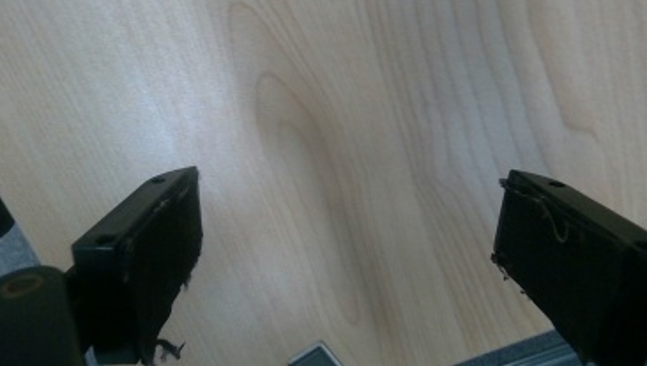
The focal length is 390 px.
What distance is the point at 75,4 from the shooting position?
0.144 m

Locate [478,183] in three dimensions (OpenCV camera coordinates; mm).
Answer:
(72, 0, 181)

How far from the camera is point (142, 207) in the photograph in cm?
7.4

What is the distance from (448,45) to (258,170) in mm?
97

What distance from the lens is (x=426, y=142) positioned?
0.567 feet

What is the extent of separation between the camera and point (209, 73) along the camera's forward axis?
15.5cm

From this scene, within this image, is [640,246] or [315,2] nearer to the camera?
[640,246]

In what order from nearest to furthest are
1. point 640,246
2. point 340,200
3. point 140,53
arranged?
point 640,246 → point 140,53 → point 340,200

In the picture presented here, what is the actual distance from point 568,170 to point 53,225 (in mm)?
236

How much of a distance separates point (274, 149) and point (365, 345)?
110 mm

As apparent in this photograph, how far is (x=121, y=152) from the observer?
160 mm

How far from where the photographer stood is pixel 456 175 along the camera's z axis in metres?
0.179

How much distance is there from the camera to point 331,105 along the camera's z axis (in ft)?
0.538

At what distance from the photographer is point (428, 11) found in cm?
15.7

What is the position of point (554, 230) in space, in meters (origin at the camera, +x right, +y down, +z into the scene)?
(0.048, 0.010, 0.081)

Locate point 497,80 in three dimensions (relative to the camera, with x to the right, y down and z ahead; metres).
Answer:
(0.076, -0.045, 0.168)

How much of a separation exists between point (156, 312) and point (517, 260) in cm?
8.2

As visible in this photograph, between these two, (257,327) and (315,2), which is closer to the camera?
(315,2)

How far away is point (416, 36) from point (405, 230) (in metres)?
0.087

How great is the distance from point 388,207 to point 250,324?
0.288ft

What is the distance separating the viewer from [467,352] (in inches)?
8.08

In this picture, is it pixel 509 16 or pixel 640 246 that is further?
pixel 509 16

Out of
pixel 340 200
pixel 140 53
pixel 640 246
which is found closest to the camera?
pixel 640 246
